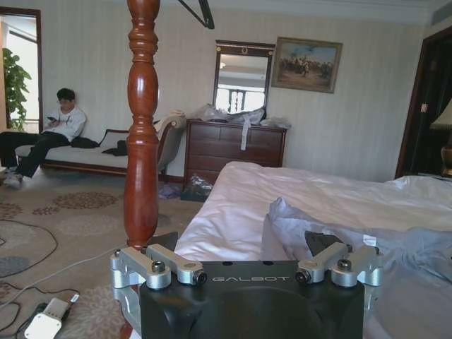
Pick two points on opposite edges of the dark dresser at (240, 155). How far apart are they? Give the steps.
Real span: about 115.5 cm
Edges: (186, 152), (282, 158)
Span in the image = sqrt((282 - 186)^2 + (158 - 152)^2) = 96 px
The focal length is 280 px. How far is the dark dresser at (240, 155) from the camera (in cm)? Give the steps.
Depth = focal length * real span / span in the image = 280 * 115.5 / 96 = 336.9 cm
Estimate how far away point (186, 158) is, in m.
3.38
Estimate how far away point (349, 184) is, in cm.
156.7
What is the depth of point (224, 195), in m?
1.02
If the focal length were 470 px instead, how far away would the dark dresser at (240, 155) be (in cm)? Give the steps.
Depth = focal length * real span / span in the image = 470 * 115.5 / 96 = 565.5 cm
